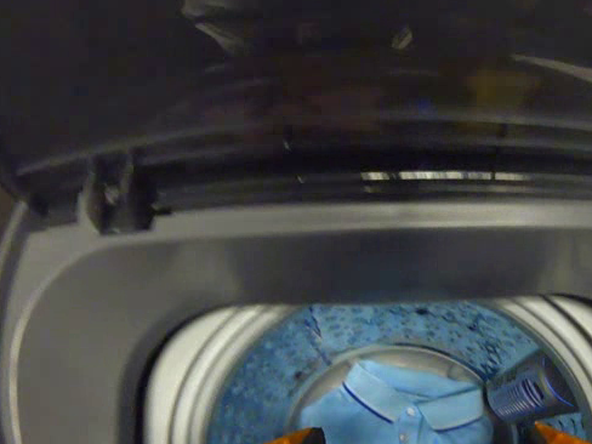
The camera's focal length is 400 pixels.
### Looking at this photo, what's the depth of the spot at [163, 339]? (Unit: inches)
8.5 inches

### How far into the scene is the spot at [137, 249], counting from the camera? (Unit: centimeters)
17.0 centimeters

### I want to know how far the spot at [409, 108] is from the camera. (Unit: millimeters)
128 millimeters

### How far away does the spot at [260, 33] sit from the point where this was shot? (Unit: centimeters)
11.2 centimeters

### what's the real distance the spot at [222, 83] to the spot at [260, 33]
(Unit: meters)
0.024 meters

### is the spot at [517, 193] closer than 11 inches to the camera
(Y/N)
Y

